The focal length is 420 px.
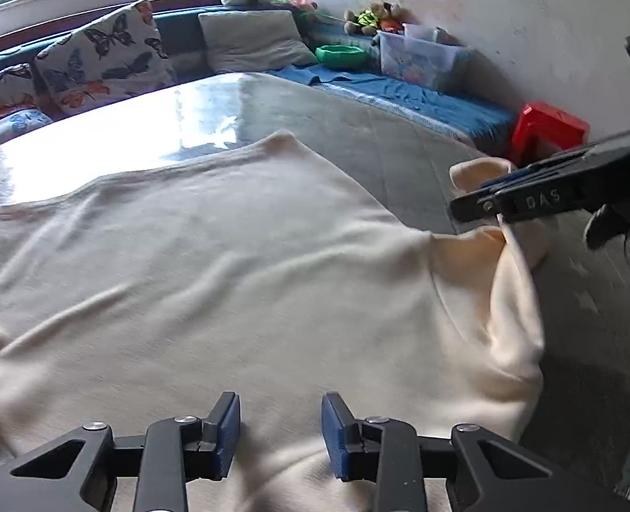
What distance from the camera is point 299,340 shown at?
191 mm

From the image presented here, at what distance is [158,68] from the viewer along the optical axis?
5.740ft

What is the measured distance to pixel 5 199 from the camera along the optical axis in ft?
1.050

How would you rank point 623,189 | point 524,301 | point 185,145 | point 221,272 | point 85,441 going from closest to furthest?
point 85,441
point 623,189
point 524,301
point 221,272
point 185,145

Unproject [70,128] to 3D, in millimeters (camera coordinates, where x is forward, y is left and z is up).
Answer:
(464, 319, 179)

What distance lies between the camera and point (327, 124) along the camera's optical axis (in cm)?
46.2

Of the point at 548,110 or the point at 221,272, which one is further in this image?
the point at 548,110

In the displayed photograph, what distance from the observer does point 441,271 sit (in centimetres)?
23.4

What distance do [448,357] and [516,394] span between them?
3.8 cm

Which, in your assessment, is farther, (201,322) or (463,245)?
(463,245)

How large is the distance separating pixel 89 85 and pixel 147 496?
6.414 ft

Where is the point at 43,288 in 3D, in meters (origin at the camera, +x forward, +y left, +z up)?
(0.208, 0.161, -0.016)

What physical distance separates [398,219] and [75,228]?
0.232m

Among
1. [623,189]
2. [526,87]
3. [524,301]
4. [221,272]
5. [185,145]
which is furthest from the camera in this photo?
[526,87]

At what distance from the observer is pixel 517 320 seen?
185 mm

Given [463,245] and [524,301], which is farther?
[463,245]

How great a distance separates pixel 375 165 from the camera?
1.236ft

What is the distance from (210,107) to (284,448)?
0.468m

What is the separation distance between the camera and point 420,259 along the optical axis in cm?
23.7

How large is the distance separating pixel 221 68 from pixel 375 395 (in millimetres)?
2137

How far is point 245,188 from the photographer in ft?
0.998

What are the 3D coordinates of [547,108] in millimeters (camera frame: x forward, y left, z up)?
(1459, -975, 636)

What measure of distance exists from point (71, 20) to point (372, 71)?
1.731m
